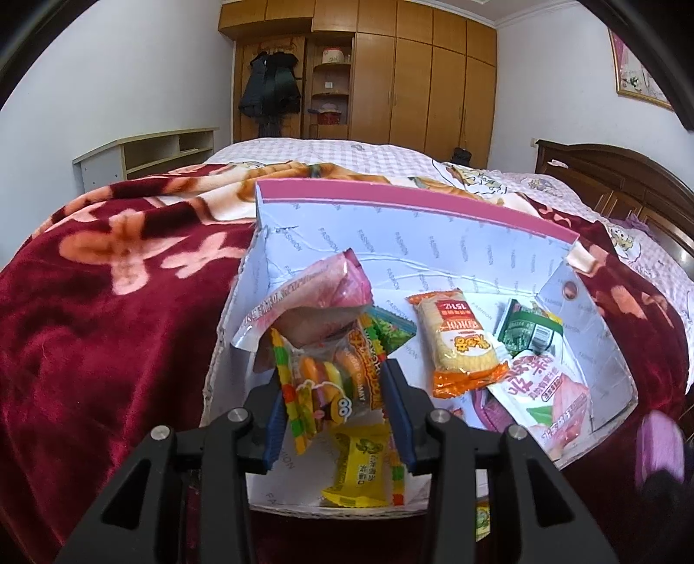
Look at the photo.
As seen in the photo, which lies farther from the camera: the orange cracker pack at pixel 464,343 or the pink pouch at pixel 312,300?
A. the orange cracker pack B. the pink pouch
A
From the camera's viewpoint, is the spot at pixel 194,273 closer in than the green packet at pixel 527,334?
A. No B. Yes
A
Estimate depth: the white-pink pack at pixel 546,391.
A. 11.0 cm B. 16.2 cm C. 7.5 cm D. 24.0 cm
A
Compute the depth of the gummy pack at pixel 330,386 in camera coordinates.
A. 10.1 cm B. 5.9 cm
A
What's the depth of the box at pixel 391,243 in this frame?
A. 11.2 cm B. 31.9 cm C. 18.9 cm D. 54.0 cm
C
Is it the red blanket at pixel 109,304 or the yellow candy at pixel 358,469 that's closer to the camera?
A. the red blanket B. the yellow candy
B
